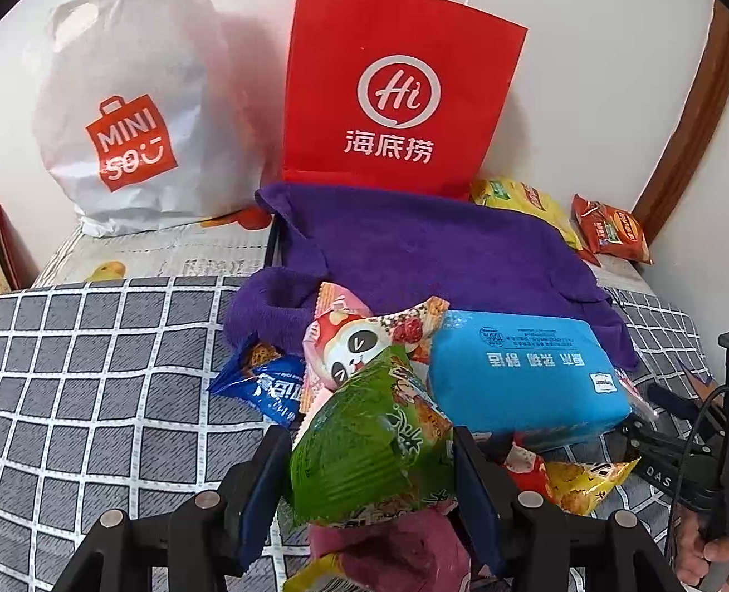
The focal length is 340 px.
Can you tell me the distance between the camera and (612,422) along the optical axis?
0.578 feet

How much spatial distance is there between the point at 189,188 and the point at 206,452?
0.263 m

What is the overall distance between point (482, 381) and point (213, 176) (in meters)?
0.313

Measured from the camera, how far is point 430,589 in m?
0.093

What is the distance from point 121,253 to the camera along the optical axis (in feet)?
0.968

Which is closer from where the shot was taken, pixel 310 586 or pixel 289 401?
pixel 310 586

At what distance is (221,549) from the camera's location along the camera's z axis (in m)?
0.052

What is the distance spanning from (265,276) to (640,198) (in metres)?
0.740

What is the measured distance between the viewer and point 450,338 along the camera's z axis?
0.188m

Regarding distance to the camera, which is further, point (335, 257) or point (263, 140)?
point (263, 140)

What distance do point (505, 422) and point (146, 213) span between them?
38.6cm

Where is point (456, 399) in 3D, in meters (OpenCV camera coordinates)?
(0.046, 0.051, 0.161)

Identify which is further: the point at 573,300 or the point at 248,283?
the point at 573,300

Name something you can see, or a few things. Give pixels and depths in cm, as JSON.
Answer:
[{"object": "white plastic bag", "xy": [135, 116], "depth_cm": 23.5}, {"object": "green snack packet", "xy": [374, 433], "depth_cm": 8.3}, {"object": "panda packet", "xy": [352, 349], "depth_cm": 16.1}, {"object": "red paper bag", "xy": [391, 88], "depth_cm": 30.3}, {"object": "blue tissue pack", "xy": [524, 371], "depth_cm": 17.8}, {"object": "dark blue packet", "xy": [263, 388], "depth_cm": 19.3}]

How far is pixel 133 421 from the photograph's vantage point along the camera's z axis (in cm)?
16.9

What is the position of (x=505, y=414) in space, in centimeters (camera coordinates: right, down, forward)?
(7.4, 6.0, 15.8)

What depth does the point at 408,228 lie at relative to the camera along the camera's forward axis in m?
0.377

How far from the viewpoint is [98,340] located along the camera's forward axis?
20.5cm
